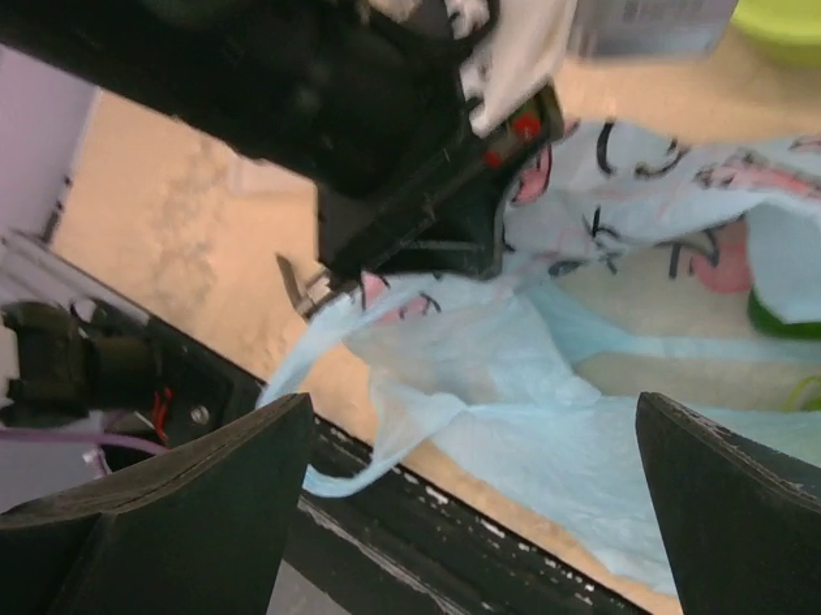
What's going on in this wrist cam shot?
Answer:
A black robot gripper or arm is over a light wooden surface, by a crumpled pale blue plastic bag with pink and black print and some green items in or under it.
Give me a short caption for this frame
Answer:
Robot arm at a printed plastic bag
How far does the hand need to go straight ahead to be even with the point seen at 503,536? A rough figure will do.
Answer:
63 millimetres
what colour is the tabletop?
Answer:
It's a light tan wood colour.
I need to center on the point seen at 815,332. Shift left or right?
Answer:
right
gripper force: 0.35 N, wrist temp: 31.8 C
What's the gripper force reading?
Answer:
The gripper force is 0.35 N.
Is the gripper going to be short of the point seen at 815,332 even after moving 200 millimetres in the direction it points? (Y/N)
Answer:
N
